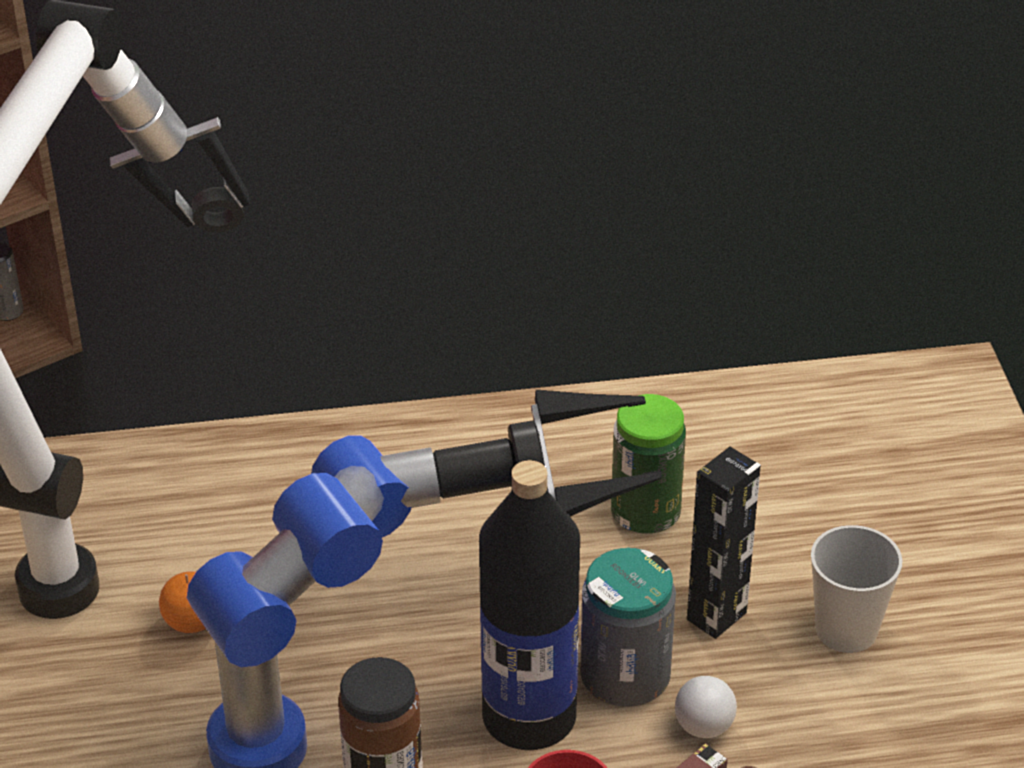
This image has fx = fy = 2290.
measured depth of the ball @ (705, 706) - 207 cm
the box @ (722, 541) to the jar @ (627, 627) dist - 13 cm
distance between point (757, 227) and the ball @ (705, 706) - 213 cm
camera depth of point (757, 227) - 411 cm
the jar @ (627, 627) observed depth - 206 cm
